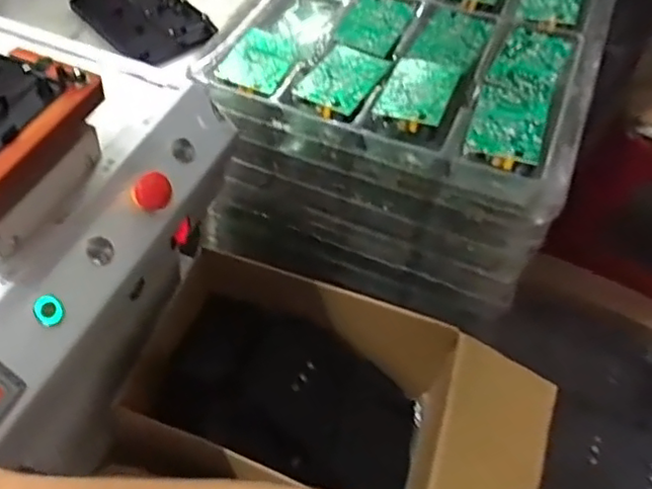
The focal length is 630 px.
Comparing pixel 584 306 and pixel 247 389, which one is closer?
pixel 247 389

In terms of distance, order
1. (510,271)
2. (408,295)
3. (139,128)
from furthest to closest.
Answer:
1. (408,295)
2. (510,271)
3. (139,128)

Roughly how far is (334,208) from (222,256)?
0.155 metres

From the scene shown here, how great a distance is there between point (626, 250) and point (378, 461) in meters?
1.094

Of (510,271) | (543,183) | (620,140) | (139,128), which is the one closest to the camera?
(139,128)

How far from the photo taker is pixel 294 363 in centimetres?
73.1

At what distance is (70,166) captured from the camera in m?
0.433

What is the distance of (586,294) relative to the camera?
103.8cm

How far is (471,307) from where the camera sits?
27.78 inches

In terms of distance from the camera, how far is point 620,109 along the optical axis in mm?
1235

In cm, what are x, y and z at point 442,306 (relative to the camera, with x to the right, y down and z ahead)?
(11.9, 6.8, 71.8)

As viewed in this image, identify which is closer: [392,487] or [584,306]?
[392,487]

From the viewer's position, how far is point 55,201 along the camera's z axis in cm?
42.1

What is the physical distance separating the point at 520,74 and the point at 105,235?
1.408 feet

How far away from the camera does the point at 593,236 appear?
5.243ft

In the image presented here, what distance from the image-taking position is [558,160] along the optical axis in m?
0.574

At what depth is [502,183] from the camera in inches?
23.09

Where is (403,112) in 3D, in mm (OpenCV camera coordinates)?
(64, -118, 593)

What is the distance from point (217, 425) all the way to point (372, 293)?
23.1 centimetres

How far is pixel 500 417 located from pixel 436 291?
0.458ft

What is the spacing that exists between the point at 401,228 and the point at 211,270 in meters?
0.236

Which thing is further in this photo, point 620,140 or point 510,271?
point 620,140

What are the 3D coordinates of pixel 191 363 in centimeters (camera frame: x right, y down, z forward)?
(-15.4, 13.6, 69.3)
